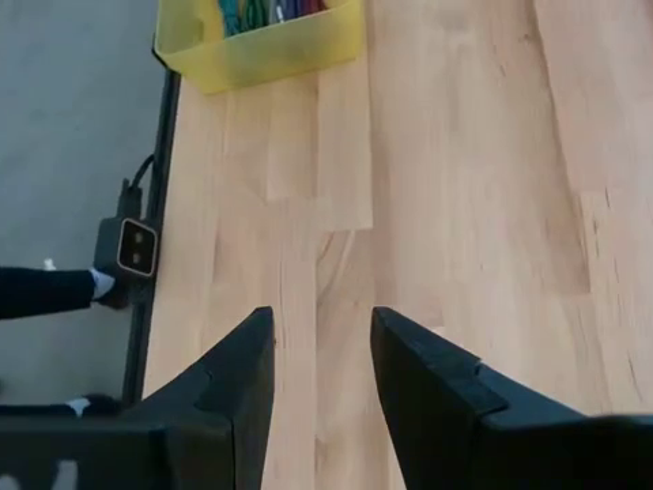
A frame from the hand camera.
The scene depth at the tray near (249, 61) is 39.7 cm.
The range from the camera to the spot at (559, 407) is 6.4 cm.
The image puts the spot at (411, 185) at a depth of 35.8 cm.
Seen from the camera, the spot at (291, 191) lies at a depth of 38.2 cm.
